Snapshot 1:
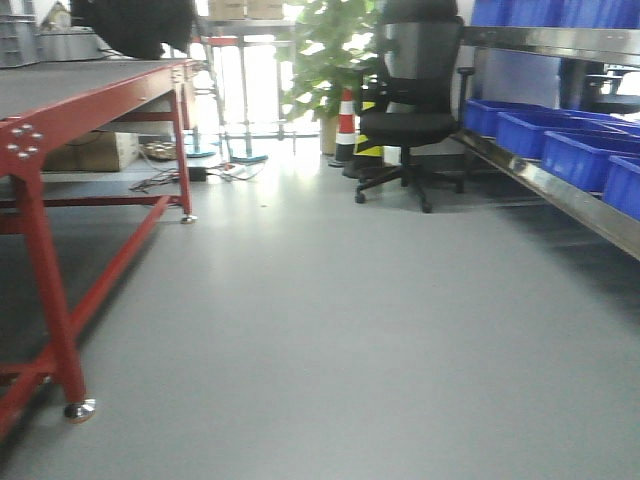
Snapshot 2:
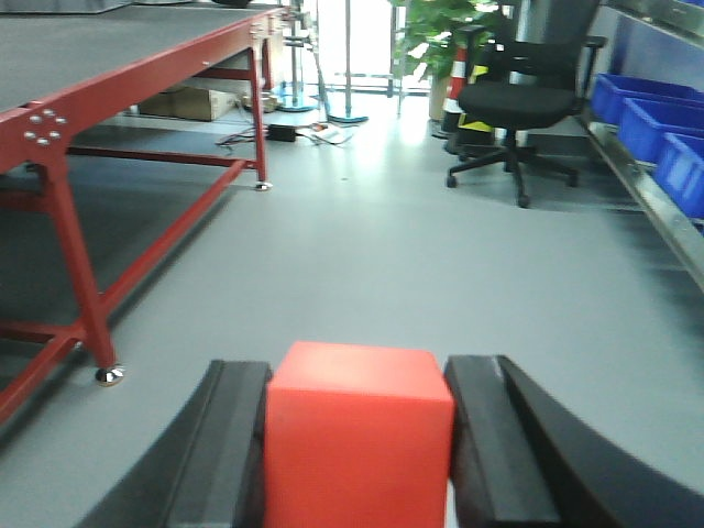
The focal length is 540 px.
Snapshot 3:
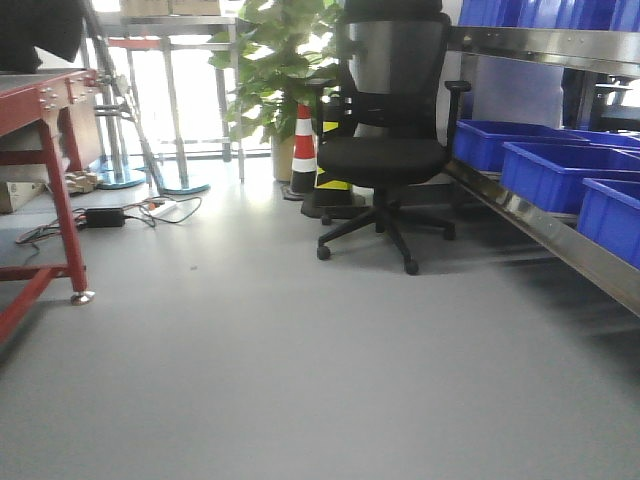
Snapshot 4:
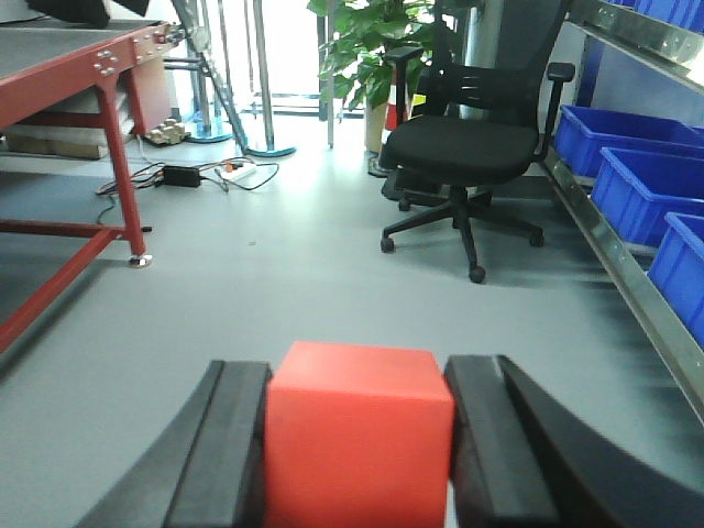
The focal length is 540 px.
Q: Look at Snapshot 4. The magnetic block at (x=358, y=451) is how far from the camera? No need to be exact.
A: ~0.1 m
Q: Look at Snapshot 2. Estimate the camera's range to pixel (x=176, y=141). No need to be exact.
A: ~3.2 m
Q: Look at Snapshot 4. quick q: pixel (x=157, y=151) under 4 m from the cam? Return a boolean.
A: true
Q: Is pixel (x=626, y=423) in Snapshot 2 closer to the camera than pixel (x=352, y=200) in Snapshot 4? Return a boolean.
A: true
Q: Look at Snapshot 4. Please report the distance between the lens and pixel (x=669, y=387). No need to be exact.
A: ~1.5 m
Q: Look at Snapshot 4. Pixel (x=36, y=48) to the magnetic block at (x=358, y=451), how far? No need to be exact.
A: ~1.8 m
